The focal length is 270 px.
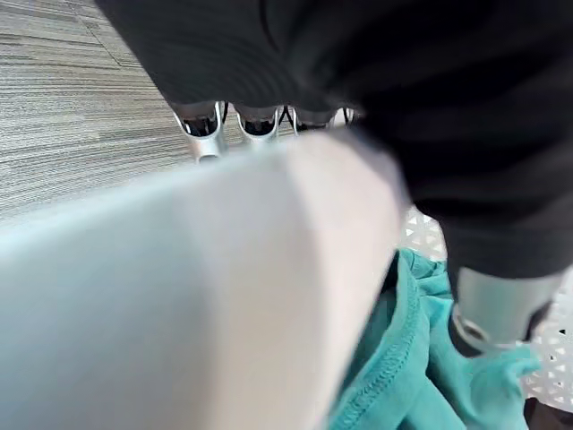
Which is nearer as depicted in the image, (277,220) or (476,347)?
(277,220)

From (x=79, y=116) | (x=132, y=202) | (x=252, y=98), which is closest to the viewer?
(x=132, y=202)

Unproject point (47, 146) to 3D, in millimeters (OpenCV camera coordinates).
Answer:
(-523, -167, 567)

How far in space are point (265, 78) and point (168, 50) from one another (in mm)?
23

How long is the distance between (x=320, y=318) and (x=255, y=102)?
6.4cm

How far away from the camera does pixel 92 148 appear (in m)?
0.621

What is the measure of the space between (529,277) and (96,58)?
3.460ft

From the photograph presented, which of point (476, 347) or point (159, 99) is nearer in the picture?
point (476, 347)

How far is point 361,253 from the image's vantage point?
7.1 centimetres

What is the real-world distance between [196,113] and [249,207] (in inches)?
2.22

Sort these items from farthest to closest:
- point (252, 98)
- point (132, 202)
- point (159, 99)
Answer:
point (159, 99), point (252, 98), point (132, 202)

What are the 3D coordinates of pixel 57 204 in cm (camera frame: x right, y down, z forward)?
(-45.9, -4.0, 52.0)

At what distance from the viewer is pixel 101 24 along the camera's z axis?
0.848m

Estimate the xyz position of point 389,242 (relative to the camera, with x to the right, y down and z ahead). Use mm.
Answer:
(26, 5, 74)

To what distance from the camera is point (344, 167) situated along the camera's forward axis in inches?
2.58

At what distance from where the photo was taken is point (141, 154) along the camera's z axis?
0.683 meters

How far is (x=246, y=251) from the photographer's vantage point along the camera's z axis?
0.059 metres

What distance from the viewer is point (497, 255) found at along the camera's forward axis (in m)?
0.056

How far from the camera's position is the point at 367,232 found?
2.79 inches

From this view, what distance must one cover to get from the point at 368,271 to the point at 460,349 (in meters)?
0.049

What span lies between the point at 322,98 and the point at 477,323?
7.3cm

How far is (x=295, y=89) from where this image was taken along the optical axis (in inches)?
2.64

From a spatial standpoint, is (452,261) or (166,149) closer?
(452,261)
